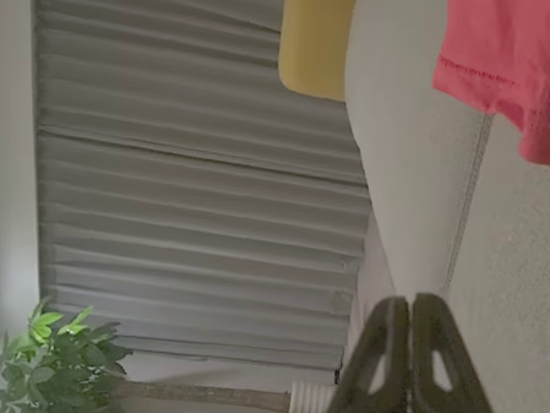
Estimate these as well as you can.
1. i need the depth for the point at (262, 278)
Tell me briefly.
Roughly 4.23 m.
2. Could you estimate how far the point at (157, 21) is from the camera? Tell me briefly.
Approximately 3.75 m.
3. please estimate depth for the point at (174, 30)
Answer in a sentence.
The point at (174, 30) sits about 3.76 m away.
